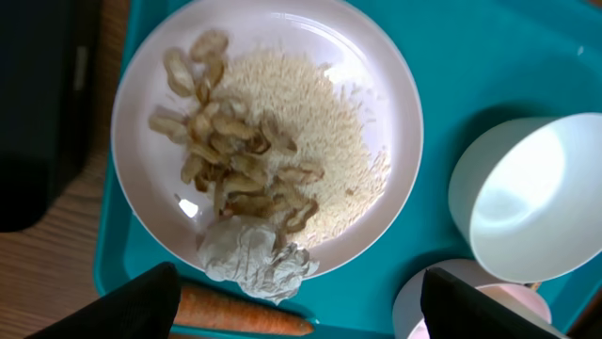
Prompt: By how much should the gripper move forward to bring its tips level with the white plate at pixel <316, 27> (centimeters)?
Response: 12.7

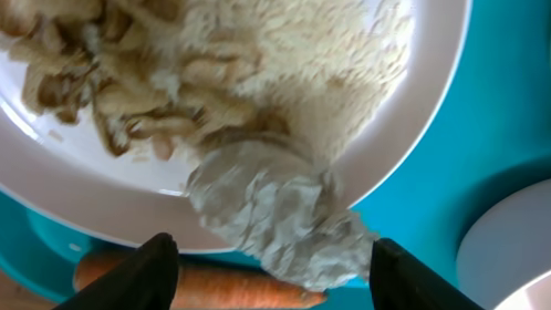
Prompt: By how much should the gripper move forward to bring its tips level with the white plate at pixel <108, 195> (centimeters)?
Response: 5.7

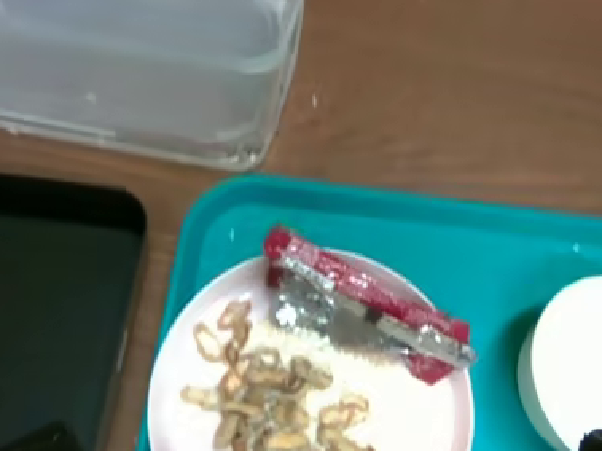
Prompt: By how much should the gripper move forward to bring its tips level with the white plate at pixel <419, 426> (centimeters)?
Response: 16.6

